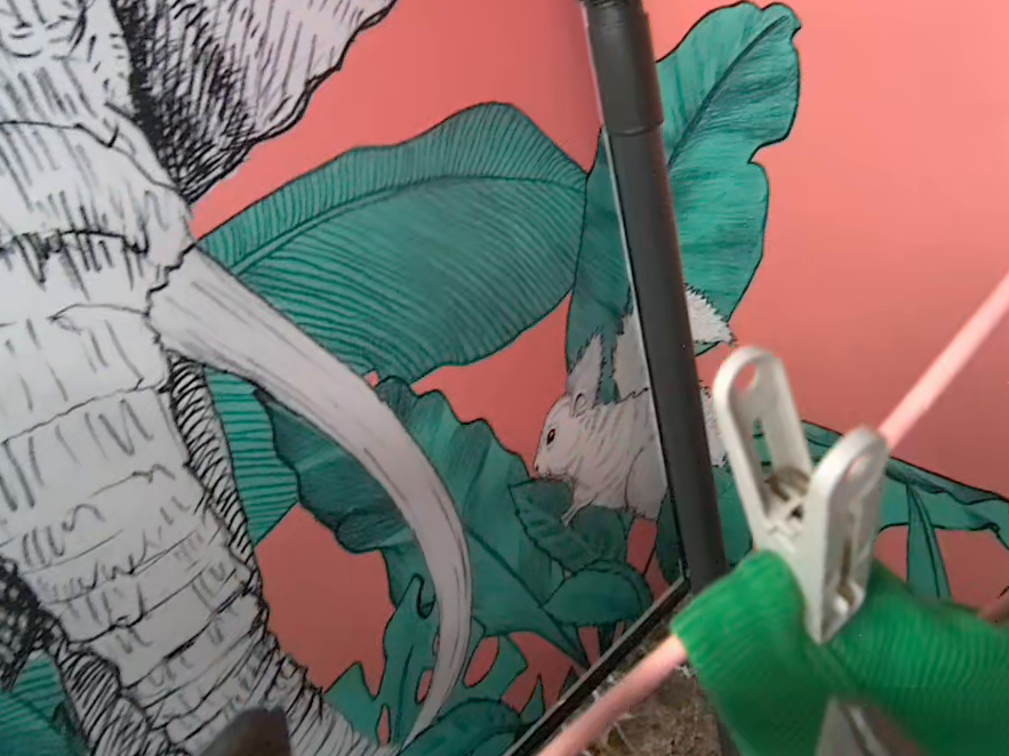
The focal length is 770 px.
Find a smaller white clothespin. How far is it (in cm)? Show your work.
Pixel: (807, 506)
Edge pixels: (743, 507), (886, 463)
Span in pixels = √((886 - 743)² + (507 - 463)²) = 150 px
Actual span ≈ 2.5 cm
Distance from the camera = focal length · actual span / span in pixels = 770 · 2.5 / 150 = 12.8 cm
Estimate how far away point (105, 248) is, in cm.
45.0
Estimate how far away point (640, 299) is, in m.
0.370
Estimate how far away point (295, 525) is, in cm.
56.3
